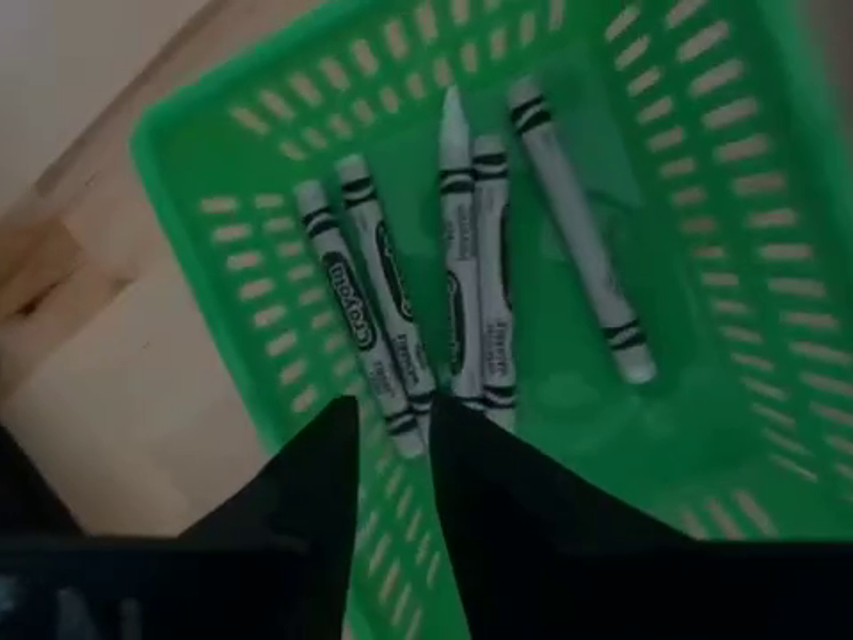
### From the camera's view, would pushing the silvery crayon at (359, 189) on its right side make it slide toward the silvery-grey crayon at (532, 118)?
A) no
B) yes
A)

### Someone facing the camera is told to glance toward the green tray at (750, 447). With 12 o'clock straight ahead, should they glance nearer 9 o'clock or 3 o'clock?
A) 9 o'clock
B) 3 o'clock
A)

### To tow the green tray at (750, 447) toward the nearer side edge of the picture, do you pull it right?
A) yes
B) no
A)

